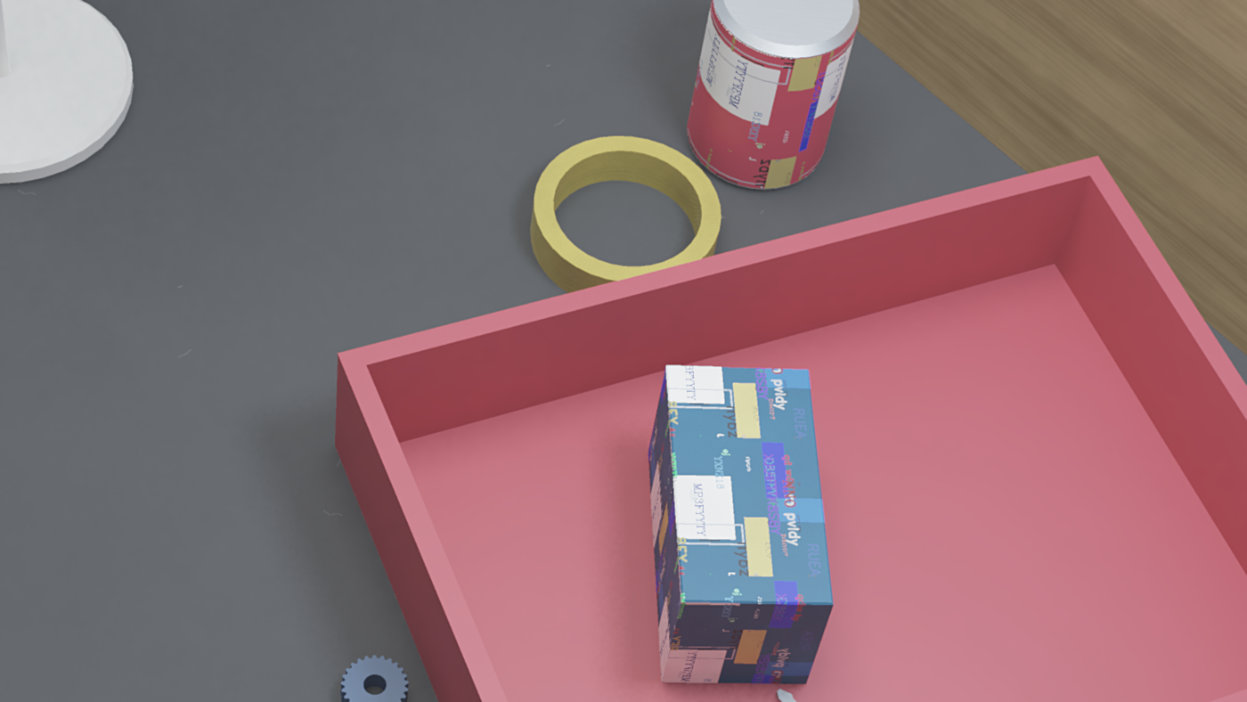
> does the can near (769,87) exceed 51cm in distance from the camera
Yes
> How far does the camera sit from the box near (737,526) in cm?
Its depth is about 112cm.
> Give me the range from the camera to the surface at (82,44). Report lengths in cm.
Depth: 133cm.
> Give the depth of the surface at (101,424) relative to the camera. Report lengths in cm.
The surface at (101,424) sits about 121cm away.
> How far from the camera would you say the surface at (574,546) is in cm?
Close to 119cm.
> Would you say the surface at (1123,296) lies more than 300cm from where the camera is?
No
